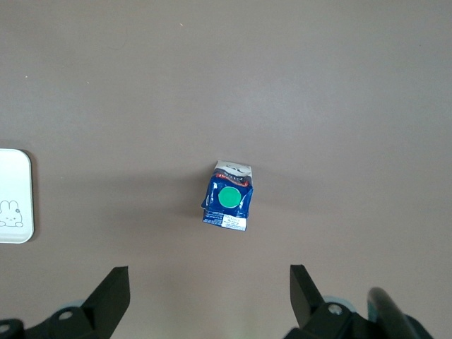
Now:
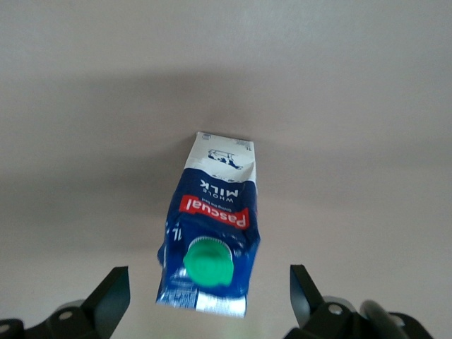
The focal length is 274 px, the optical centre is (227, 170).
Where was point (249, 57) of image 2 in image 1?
[248, 120]
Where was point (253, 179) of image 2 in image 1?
[250, 176]
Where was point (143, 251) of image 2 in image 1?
[175, 243]
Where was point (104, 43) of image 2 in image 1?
[171, 111]
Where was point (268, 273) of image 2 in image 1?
[262, 264]
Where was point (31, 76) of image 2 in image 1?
[128, 126]
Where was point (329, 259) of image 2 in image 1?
[304, 253]
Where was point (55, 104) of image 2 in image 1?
[138, 142]
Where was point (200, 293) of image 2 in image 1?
[224, 216]
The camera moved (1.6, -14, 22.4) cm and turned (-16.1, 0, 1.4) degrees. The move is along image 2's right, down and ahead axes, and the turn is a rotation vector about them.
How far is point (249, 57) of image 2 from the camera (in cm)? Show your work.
Match in image 1: (248, 120)
Lens distortion: small
Corrected for the turn = (248, 120) rotated by (16.1, 0, -1.4) degrees = (248, 33)
Parallax in y = 33 − 57 = -24 px
Pixels from centre = 33 − 170 = -137 px
Depth = (focal length × move down − pixels from centre × move ahead) ÷ parallax = (274 × (-14) − (-137) × 22.4) ÷ (-24) = (-3836 − (-3068.8)) ÷ (-24) = -767.2 ÷ (-24) = 32.0 cm
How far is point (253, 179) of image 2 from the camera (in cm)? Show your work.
Match in image 1: (250, 176)
Lens distortion: small
Corrected for the turn = (250, 176) rotated by (16.1, 0, -1.4) degrees = (250, 97)
Parallax in y = 97 − 179 = -82 px
Pixels from centre = 97 − 170 = -73 px
Depth = (focal length × move down − pixels from centre × move ahead) ÷ parallax = (274 × (-14) − (-73) × 22.4) ÷ (-82) = (-3836 − (-1635.2)) ÷ (-82) = -2200.8 ÷ (-82) = 26.8 cm
